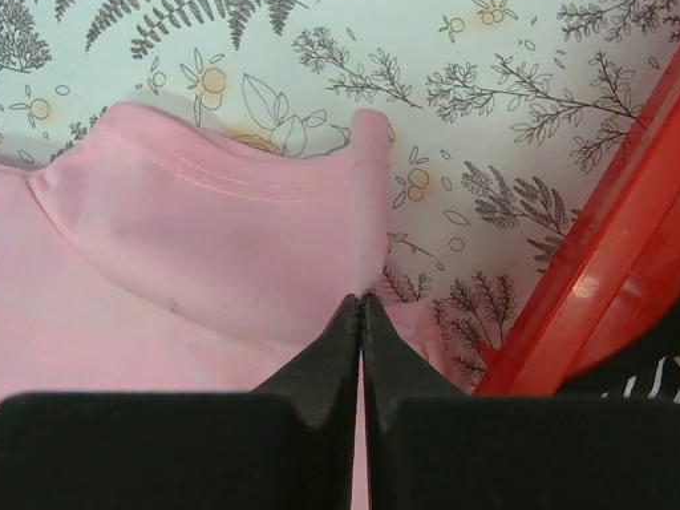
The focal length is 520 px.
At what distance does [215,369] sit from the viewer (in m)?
0.24

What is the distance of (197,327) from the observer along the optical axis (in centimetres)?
23.3

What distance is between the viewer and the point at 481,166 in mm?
215

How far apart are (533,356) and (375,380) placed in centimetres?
7.6

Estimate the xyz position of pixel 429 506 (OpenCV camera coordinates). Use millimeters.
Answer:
(5, 15, 30)

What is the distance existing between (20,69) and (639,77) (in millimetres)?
265

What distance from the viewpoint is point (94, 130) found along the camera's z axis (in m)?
0.23

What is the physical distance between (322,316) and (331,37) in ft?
0.38

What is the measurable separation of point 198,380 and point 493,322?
0.439 feet

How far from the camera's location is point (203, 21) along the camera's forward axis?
22.1 centimetres

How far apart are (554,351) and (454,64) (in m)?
0.12

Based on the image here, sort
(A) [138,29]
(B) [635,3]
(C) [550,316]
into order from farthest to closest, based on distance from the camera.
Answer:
1. (A) [138,29]
2. (B) [635,3]
3. (C) [550,316]

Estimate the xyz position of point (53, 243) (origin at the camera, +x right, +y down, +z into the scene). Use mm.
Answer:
(-127, -5, 236)

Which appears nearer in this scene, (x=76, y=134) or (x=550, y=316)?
(x=550, y=316)

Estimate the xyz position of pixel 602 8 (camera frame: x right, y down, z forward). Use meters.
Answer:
(0.105, -0.099, 0.200)

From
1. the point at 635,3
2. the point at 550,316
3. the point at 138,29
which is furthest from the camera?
the point at 138,29

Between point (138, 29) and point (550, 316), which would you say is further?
point (138, 29)

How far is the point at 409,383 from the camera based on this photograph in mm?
84

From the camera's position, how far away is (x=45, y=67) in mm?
233

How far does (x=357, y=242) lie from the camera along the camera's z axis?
199mm

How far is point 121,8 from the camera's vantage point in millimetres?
225

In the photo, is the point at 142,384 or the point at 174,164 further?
the point at 142,384

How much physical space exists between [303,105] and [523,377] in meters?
0.14
